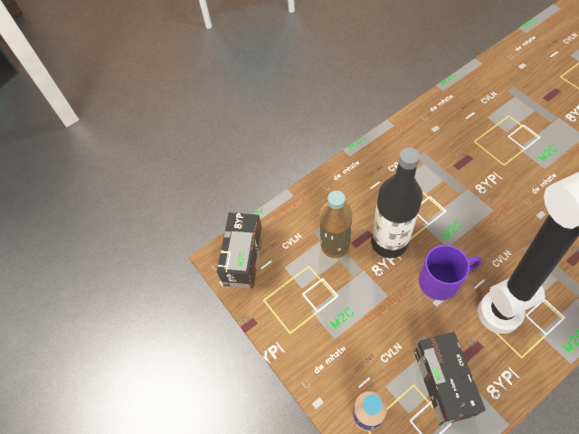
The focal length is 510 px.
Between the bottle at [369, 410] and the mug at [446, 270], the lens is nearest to the bottle.
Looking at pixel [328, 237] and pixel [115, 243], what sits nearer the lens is pixel [328, 237].
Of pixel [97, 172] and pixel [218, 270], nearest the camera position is pixel [218, 270].
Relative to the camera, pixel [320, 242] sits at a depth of 40.9 inches.
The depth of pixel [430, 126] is 46.7 inches.
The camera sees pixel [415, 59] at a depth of 82.9 inches.
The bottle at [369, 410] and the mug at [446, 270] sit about 13.8 inches from each other.
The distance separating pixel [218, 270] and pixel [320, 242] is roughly 8.6 inches.
